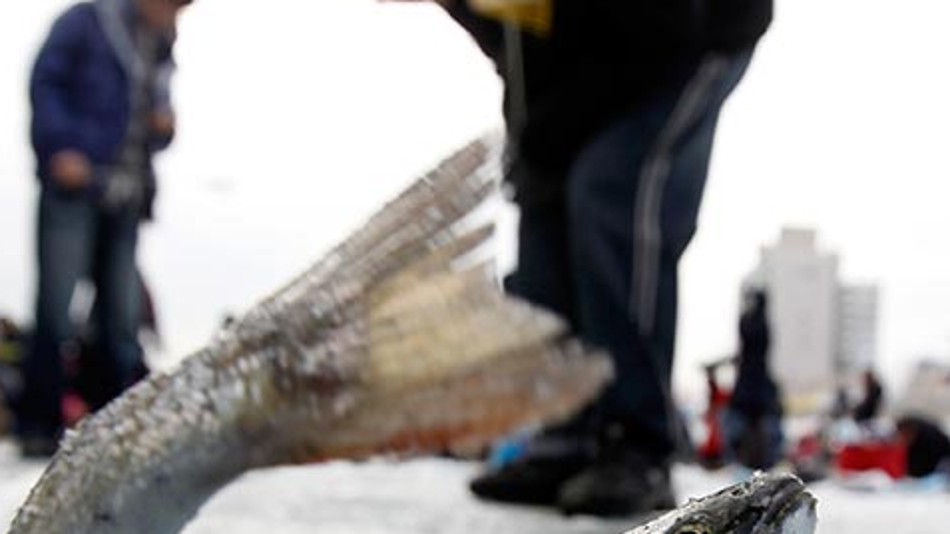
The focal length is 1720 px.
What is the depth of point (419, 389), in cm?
115.7
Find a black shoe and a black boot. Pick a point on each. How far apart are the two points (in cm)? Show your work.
Black shoe: at (528, 479), depth ~ 292.2 cm
Black boot: at (620, 481), depth ~ 266.3 cm
Offset in the image plane ~ 12.4 cm
Depth offset = 292.2 - 266.3 = 25.9 cm
Distance = sqrt(offset in the image plane**2 + depth offset**2) = sqrt(12.4**2 + 25.9**2) = 28.7 cm
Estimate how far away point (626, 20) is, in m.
2.62
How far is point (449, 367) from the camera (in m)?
1.16
